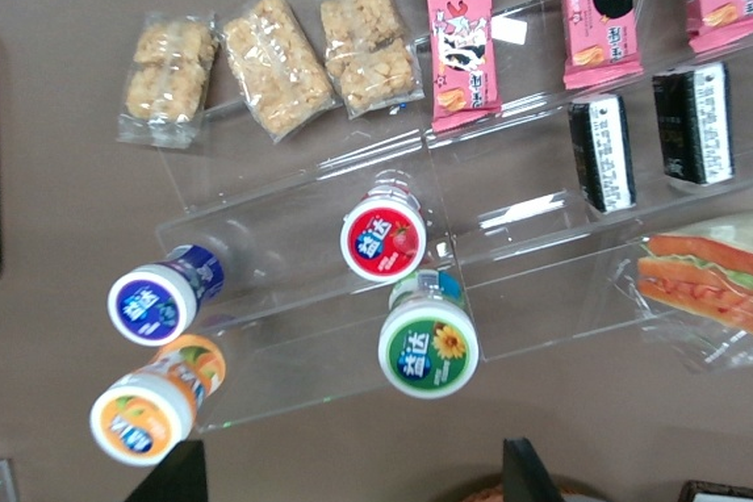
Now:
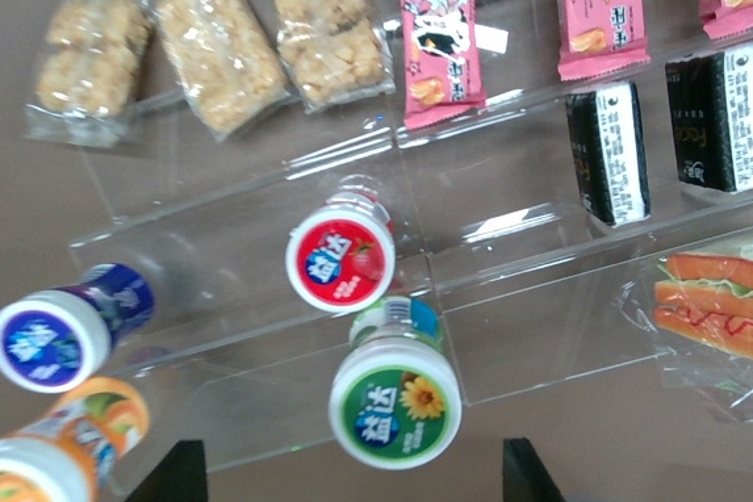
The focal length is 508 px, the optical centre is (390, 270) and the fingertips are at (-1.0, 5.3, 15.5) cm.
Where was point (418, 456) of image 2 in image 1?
[445, 387]
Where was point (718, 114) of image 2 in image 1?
[690, 121]
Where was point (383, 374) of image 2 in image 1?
[419, 323]
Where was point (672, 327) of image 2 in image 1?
[652, 295]
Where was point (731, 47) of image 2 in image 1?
[703, 65]
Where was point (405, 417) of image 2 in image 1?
[436, 356]
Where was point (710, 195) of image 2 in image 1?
[688, 186]
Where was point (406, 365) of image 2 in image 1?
[437, 317]
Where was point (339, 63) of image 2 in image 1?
[378, 77]
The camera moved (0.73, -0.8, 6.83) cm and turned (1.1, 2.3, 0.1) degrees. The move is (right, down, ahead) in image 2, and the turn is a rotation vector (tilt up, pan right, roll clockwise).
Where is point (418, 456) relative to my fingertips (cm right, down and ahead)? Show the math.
In image 1: (445, 387)
Lens distortion: small
Corrected for the turn = (445, 387) rotated by (-1.1, -2.3, -0.1) degrees = (425, 397)
Parallax in y = 397 − 456 = -59 px
Pixels from centre = 397 − 270 = 127 px
Depth = (focal length × move down − pixels from centre × move ahead) / parallax = (508 × (-0.8) − 127 × 6.83) / (-59) = (-406.4 − 867.41) / (-59) = -1273.81 / (-59) = 21.6 cm
Right of the camera = (x − centre x) × depth / focal length = (418 − 390) × 21.6 / 508 = 1.2 cm
Down from the camera = (y − centre y) × depth / focal length = (456 − 270) × 21.6 / 508 = 7.9 cm
From the fingertips = (right, down, depth) − fingertips = (1.2, 7.9, 21.6) − (-1.0, 5.3, 15.5) = (2.2, 2.6, 6.1) cm
If I closed now, would that point be between the fingertips? no
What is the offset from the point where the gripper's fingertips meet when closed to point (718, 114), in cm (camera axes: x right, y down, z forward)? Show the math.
In image 1: (690, 121)
Lens distortion: small
Corrected for the turn = (690, 121) rotated by (-1.1, -2.3, -0.1) degrees = (661, 134)
Parallax in x = 661 − 718 = -57 px
Pixels from centre = 661 − 390 = 271 px
Depth = (focal length × move right − pixels from centre × move ahead) / parallax = (508 × 0.73 − 271 × 6.83) / (-57) = (370.84 − 1850.93) / (-57) = -1480.09 / (-57) = 26.0 cm
Right of the camera ≈ 17.0 cm
Down from the camera ≈ -8.1 cm
From the fingertips = (right, down, depth) − fingertips = (17.0, -8.1, 26.0) − (-1.0, 5.3, 15.5) = (18.0, -13.4, 10.5) cm
If I closed now, would that point be between the fingertips? no
